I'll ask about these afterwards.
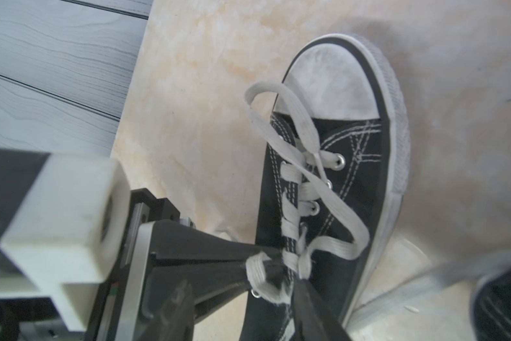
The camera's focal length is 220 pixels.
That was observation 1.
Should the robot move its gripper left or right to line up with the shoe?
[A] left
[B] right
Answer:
[B]
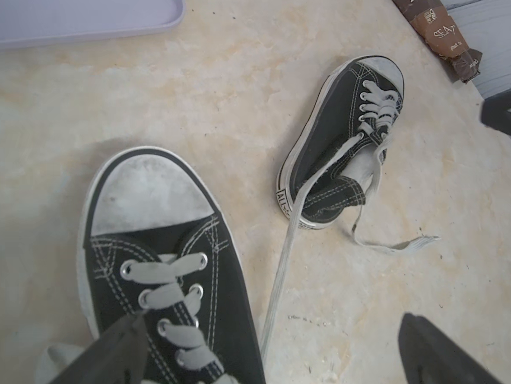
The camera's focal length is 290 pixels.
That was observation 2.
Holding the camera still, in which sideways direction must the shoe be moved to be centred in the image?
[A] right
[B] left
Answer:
[A]
